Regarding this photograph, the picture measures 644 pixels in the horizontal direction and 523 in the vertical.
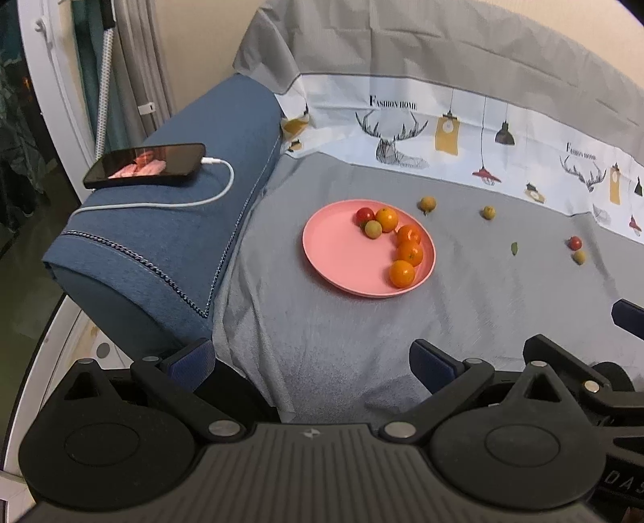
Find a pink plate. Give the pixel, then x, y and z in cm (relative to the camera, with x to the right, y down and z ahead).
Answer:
(338, 258), at (3.5, -1.6, 43.7)

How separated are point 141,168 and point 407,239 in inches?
14.95

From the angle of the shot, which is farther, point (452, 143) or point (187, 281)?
point (452, 143)

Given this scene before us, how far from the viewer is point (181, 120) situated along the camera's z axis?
16.96 inches

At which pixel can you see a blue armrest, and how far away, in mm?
(169, 241), 281 mm

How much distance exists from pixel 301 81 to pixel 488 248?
0.544 meters

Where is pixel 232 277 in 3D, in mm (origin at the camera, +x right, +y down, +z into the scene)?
(-109, 12, 387)

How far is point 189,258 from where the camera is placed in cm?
30.2

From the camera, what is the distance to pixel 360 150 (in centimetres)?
65.5

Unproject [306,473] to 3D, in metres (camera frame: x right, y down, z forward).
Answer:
(-0.002, 0.039, 0.047)

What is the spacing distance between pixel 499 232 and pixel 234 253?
18.73 inches

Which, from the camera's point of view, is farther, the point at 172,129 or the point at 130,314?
the point at 172,129

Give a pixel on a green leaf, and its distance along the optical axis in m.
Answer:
(514,248), 0.461 m

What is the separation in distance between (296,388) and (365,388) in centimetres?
7.8

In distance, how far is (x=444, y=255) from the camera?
0.453 m

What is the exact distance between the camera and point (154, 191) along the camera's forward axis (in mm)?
298

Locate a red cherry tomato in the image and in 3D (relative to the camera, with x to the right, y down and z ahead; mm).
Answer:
(364, 214), at (82, -88, 476)

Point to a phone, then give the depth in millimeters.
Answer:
(145, 165), 310 millimeters

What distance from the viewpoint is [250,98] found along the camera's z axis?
0.537 meters

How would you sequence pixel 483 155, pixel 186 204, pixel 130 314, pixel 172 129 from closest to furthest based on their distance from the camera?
pixel 130 314
pixel 186 204
pixel 172 129
pixel 483 155

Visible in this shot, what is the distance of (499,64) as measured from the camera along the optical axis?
20.67 inches

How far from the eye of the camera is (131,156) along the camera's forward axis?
0.322m
